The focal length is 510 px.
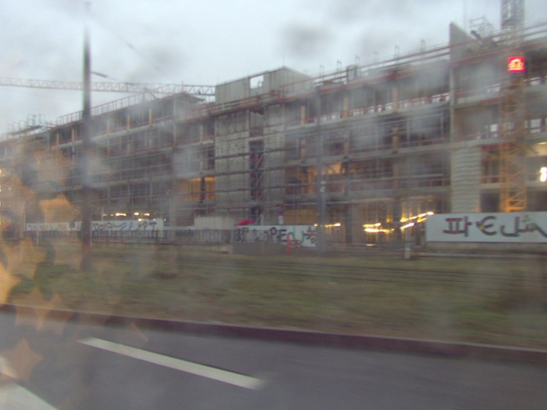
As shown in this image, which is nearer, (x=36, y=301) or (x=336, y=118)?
(x=36, y=301)

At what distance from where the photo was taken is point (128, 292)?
11.3 m

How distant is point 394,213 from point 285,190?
12.5 m

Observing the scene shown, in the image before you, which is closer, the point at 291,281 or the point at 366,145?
the point at 291,281

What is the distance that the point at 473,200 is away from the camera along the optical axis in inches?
1513

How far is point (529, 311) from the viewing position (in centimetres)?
881

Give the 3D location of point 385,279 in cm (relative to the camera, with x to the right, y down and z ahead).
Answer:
(354, 229, 1639)

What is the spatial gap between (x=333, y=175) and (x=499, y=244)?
2516 centimetres

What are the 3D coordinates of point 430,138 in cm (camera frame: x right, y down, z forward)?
(1661, -682, 5557)

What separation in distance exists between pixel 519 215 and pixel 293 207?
20808mm

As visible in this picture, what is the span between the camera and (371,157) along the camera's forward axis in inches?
2011

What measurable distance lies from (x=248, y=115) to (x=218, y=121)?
5131 millimetres

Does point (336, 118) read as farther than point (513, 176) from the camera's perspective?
Yes

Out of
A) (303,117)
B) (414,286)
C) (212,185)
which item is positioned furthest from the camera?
(212,185)

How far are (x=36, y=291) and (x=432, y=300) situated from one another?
8552 millimetres

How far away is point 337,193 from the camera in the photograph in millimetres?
59979

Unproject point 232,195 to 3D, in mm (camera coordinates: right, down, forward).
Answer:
(-4948, -1146, 62711)

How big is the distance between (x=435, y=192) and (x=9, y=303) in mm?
42391

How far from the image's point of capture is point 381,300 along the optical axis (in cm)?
1110

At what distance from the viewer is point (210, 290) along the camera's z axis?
40.1 ft

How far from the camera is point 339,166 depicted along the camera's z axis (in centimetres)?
5392

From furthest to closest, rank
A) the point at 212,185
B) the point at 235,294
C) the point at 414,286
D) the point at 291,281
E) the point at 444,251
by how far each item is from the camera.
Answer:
the point at 212,185
the point at 444,251
the point at 291,281
the point at 414,286
the point at 235,294

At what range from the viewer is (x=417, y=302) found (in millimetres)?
10786
